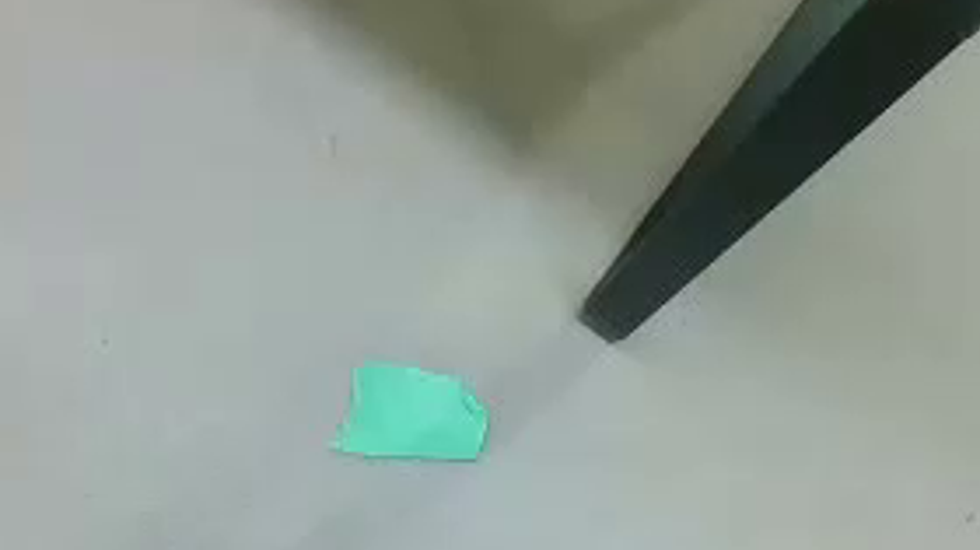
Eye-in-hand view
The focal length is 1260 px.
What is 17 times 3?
17 times 3 is 51.
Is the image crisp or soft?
The image is rather soft, with little fine detail.
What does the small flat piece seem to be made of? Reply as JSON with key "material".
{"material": "paper or tape"}
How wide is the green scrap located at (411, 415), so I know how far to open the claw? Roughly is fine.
around 20 mm
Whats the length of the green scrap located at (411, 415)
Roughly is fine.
around 29 mm
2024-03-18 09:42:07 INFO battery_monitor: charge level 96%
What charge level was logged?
The logged charge level was 96%.
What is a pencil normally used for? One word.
Writing
